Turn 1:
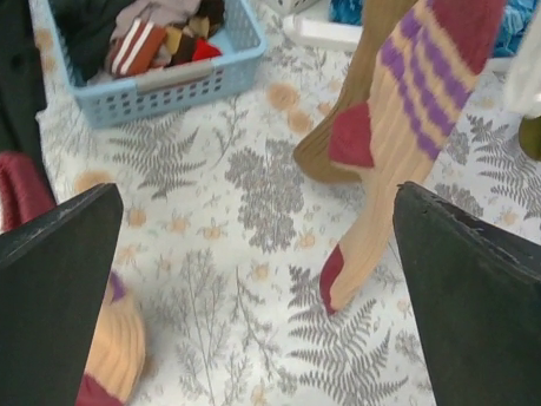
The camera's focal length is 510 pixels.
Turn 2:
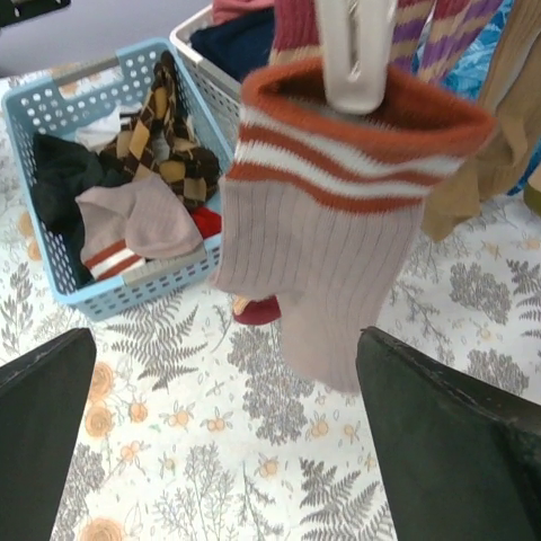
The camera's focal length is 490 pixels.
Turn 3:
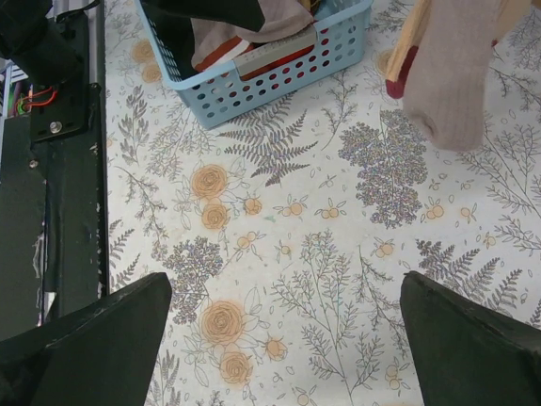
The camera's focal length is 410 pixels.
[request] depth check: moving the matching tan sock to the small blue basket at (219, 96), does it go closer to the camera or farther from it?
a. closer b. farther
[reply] b. farther
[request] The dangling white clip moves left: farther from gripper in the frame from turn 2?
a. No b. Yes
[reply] a. No
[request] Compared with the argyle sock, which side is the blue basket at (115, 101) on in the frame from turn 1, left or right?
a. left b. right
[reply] a. left
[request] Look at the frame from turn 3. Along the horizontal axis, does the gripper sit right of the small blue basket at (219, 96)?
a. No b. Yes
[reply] b. Yes
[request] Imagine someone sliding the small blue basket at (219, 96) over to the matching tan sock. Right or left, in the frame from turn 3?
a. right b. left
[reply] a. right
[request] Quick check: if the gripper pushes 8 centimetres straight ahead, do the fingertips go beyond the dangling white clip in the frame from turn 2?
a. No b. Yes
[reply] b. Yes
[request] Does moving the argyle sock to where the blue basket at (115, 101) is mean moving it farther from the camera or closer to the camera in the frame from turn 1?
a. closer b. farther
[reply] b. farther
